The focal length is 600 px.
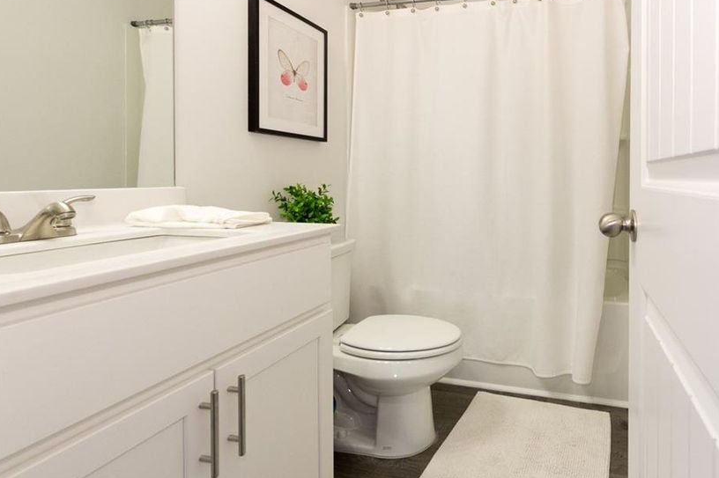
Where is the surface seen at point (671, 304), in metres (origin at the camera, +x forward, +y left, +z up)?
(0.70, -0.37, -0.08)

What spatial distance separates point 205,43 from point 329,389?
3.58ft

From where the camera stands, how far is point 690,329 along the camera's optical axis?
1.97 ft

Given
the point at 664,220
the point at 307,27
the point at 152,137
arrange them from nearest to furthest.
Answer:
the point at 664,220, the point at 152,137, the point at 307,27

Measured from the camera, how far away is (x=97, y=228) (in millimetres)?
1456

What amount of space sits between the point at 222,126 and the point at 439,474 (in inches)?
52.5

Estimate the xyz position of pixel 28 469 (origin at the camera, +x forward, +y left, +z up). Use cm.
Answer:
(76, 42, -29)

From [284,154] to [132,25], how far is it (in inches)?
31.4

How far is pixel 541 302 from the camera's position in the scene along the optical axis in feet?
8.55

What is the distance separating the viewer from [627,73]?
248 cm

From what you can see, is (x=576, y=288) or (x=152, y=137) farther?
(x=576, y=288)

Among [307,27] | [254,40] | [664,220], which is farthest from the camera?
[307,27]

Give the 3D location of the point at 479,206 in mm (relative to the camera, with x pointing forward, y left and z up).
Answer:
(2670, -534, 145)

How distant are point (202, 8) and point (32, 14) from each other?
588mm

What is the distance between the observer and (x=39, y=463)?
0.78 metres

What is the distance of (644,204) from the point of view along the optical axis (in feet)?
3.04

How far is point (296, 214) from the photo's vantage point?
2157 millimetres

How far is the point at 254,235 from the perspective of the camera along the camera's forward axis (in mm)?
1321

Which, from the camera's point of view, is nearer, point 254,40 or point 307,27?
point 254,40

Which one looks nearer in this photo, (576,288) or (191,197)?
(191,197)

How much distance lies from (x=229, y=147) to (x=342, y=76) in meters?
1.00

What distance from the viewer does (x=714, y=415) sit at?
1.69ft

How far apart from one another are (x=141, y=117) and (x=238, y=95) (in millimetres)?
428
